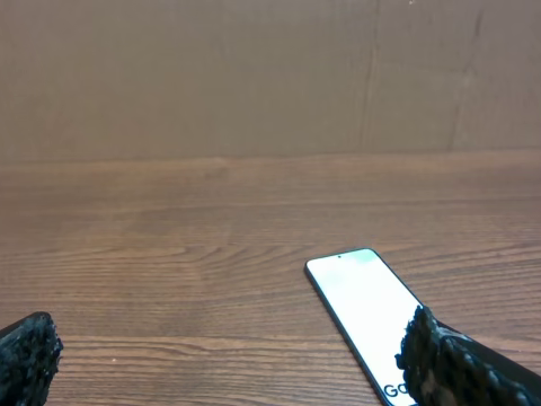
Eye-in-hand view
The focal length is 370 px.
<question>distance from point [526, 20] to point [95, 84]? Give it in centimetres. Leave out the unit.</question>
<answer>62.7</answer>
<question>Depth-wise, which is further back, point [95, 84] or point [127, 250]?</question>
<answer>point [95, 84]</answer>
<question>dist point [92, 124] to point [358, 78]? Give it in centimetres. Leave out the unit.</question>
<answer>42.5</answer>
